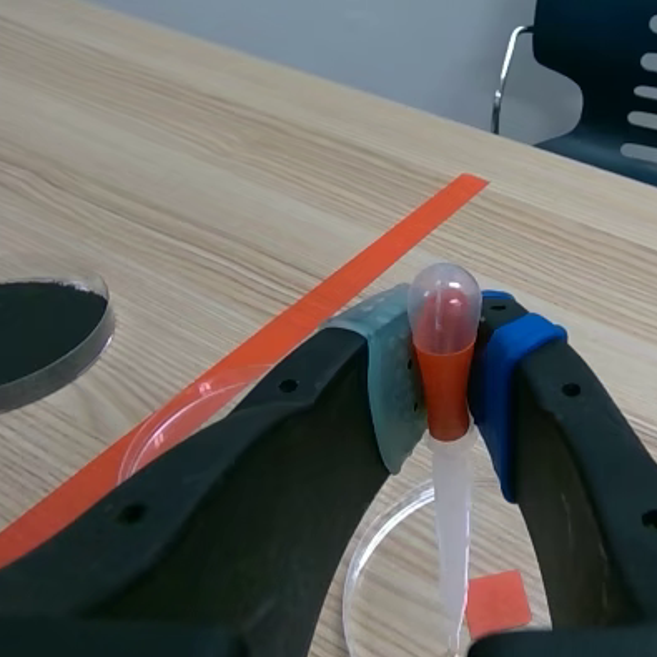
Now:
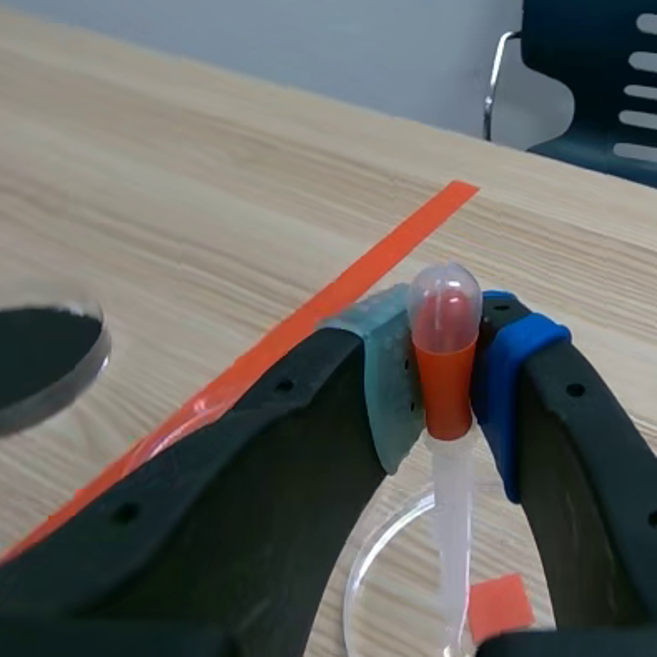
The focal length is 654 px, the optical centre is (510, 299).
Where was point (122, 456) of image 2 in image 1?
[124, 435]
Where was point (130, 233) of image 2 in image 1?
[137, 212]
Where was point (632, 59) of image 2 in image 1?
[644, 59]
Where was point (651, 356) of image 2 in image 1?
[656, 358]
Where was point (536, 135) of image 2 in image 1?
[544, 131]
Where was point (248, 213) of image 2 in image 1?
[257, 197]
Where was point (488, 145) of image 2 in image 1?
[497, 139]
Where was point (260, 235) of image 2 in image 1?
[268, 219]
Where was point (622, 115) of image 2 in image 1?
[631, 116]
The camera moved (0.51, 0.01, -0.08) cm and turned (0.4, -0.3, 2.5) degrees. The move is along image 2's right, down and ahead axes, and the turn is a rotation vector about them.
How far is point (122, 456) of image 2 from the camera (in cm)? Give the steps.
Same point in image 1: (124, 435)
Lens distortion: too large to triangulate
Depth ~ 24.4 cm
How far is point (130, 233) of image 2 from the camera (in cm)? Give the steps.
Same point in image 1: (137, 212)
Lens distortion: small
Corrected for the turn = (137, 212) rotated by (-0.4, 0.3, -2.5) degrees = (139, 233)
Shift in x = 139 - 130 = 9 px, too small to triangulate
Depth ~ 35.4 cm
